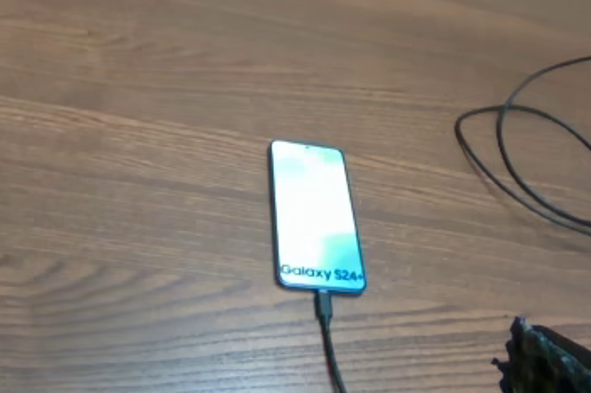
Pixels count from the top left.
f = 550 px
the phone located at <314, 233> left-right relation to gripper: right
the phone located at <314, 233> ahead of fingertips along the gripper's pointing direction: 0.32 m
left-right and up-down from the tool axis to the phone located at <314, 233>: right: 0.05 m, then down: 0.20 m
